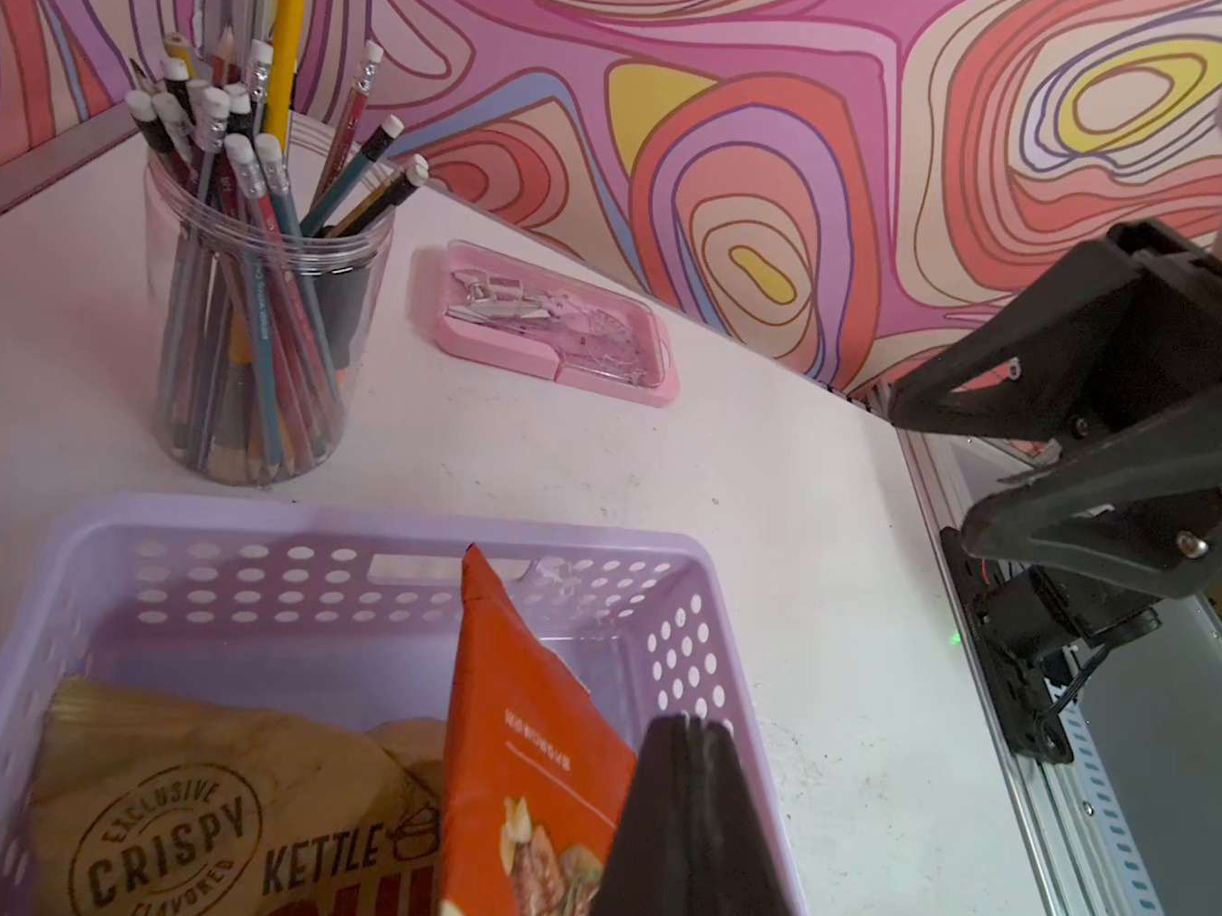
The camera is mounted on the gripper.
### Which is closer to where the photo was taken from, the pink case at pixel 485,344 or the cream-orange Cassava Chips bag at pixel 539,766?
the cream-orange Cassava Chips bag

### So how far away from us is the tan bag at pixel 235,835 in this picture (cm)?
19.2 cm

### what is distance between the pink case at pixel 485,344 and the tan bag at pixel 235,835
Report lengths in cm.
29.0 cm

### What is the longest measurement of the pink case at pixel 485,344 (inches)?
7.5 in

